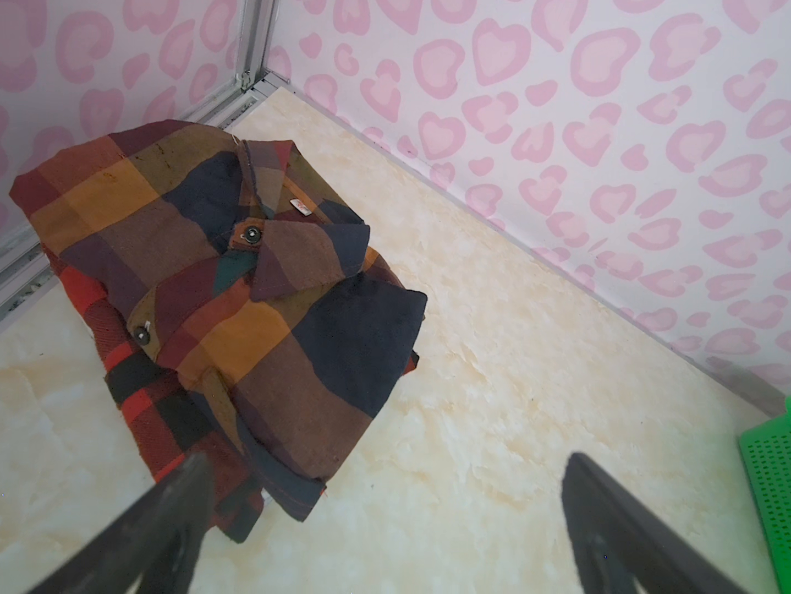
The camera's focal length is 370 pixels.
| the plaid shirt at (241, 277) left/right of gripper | Left. |
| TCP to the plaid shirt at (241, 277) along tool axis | 169 millimetres. |
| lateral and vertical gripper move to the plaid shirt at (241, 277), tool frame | Left 97 millimetres, down 37 millimetres. |
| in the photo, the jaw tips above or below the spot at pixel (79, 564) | Above. |
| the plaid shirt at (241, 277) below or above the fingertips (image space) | Above. |
